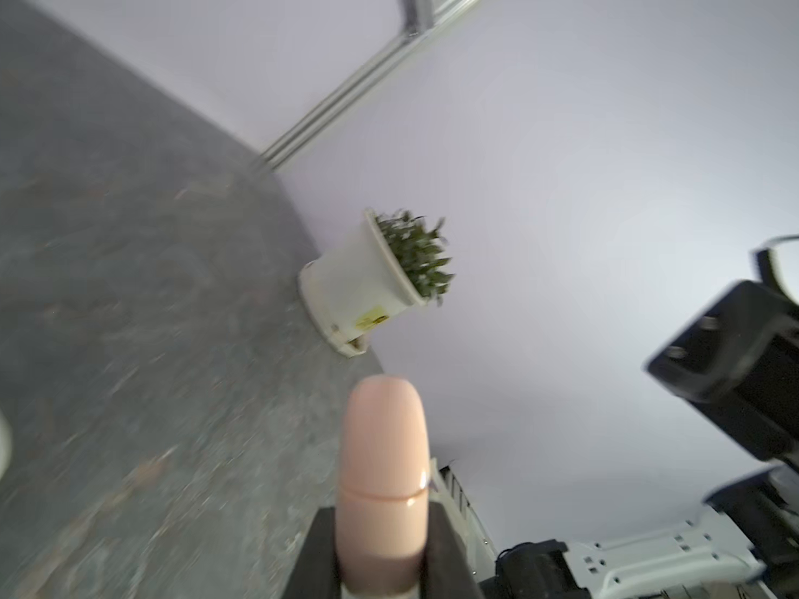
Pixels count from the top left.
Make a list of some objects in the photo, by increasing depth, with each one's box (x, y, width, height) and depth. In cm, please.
white potted plant: [299, 210, 155, 147]; 49.4 cm
white round object: [299, 210, 128, 146]; 51.9 cm

